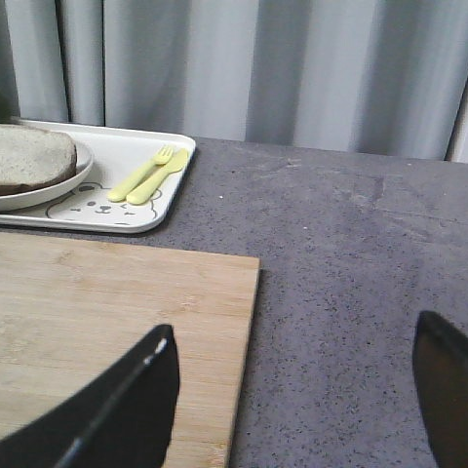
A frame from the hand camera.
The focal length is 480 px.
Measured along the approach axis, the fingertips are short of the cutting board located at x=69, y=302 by 9.4 inches.
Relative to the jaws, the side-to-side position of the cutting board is 7.1 inches to the left.
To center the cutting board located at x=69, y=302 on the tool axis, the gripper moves 7.1 inches to the left and 4.8 inches down.
